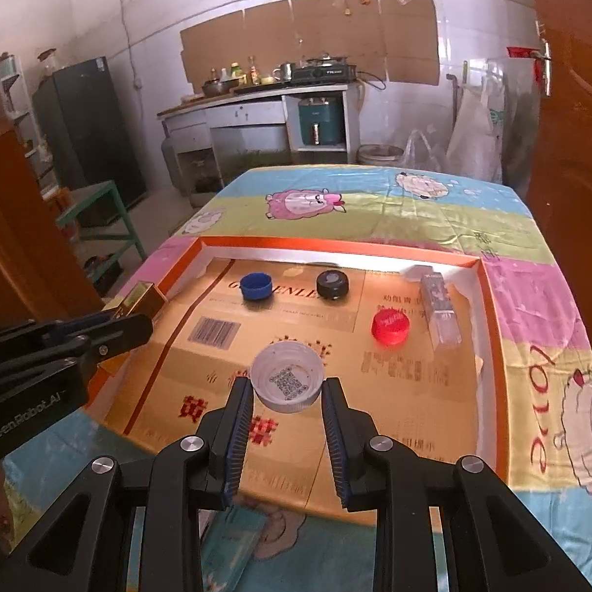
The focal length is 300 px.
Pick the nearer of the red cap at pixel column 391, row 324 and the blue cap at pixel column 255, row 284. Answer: The red cap
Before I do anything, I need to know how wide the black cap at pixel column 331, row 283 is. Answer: 1.1 inches
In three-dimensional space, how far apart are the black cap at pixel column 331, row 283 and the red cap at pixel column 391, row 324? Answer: 2.8 inches
